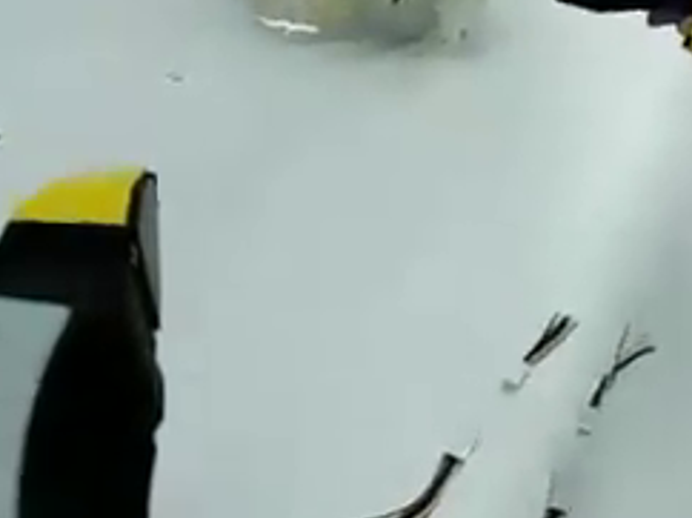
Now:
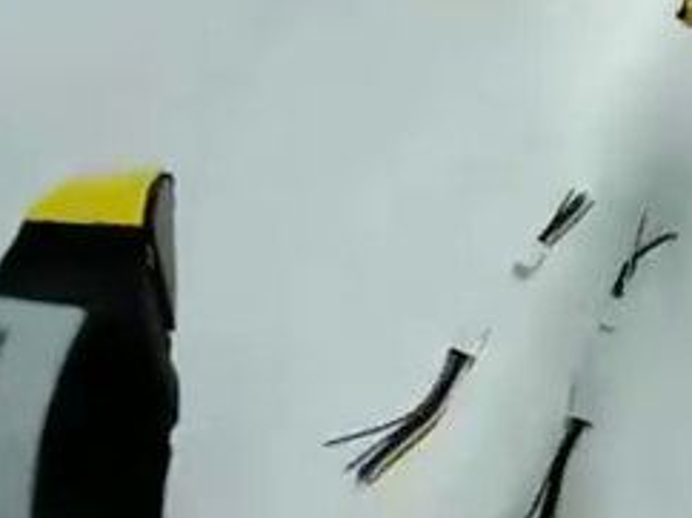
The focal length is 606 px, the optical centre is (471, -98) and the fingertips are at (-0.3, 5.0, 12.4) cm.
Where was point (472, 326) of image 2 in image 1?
[462, 434]
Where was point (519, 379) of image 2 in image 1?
[506, 480]
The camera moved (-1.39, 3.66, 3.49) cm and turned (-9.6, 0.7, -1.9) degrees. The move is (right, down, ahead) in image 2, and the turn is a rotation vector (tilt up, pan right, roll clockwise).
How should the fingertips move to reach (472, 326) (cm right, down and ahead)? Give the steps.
Same point in image 1: (462, 434)
Lens distortion: too large to triangulate
Depth by eye ≈ 19.8 cm
Right of the camera ≈ 0.0 cm
Down from the camera ≈ 16.9 cm
Offset = (right, down, depth) − fingertips = (0.0, 16.9, 19.8) − (-0.3, 5.0, 12.4) = (0.3, 11.9, 7.4) cm
If I closed now, would that point be between the fingertips? no
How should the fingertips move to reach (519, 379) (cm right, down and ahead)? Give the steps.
Same point in image 1: (506, 480)
Lens distortion: too large to triangulate
Depth by eye ≈ 17.4 cm
Right of the camera ≈ 1.8 cm
Down from the camera ≈ 17.8 cm
Offset = (right, down, depth) − fingertips = (1.8, 17.8, 17.4) − (-0.3, 5.0, 12.4) = (2.1, 12.8, 5.0) cm
If I closed now, would that point be between the fingertips? no
